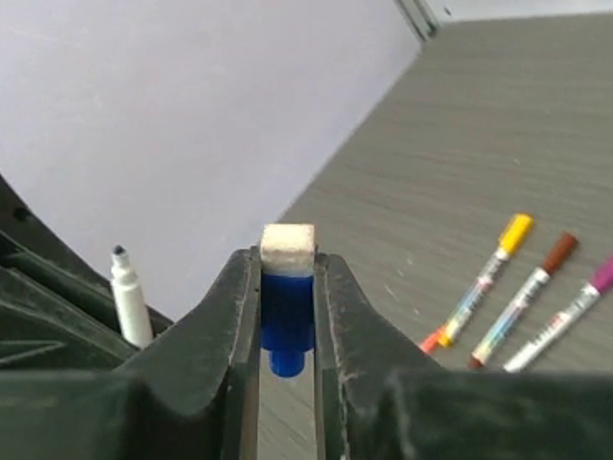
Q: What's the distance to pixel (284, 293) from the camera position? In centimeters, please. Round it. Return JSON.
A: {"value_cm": 14}
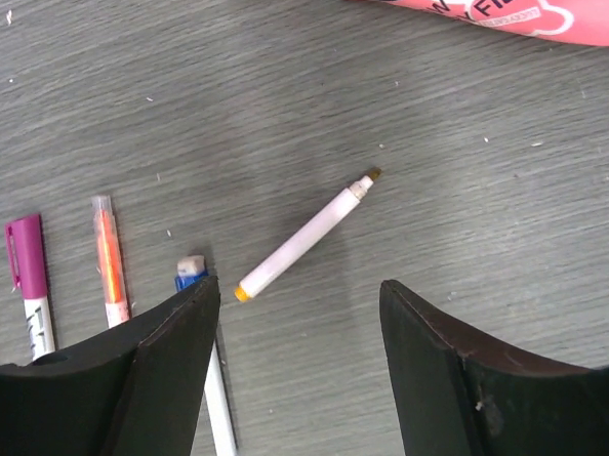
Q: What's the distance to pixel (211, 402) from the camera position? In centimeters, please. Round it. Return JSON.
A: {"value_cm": 20}
